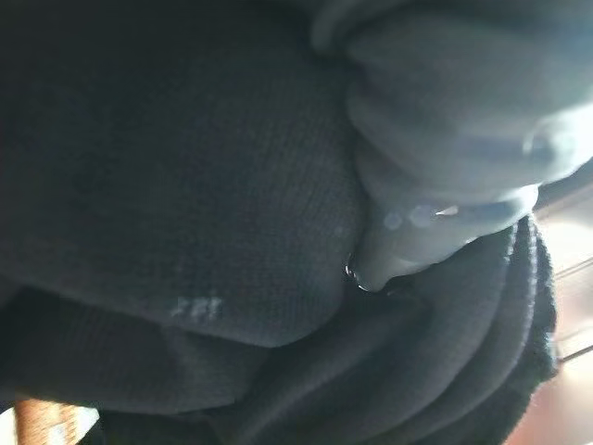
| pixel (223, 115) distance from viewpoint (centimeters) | 6.1 |
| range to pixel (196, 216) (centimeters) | 6.4 |
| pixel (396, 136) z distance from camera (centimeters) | 6.2 |
